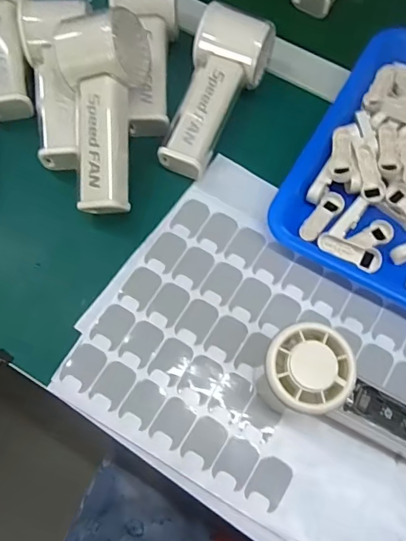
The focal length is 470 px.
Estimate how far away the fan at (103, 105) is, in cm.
36.8
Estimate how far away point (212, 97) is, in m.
0.390
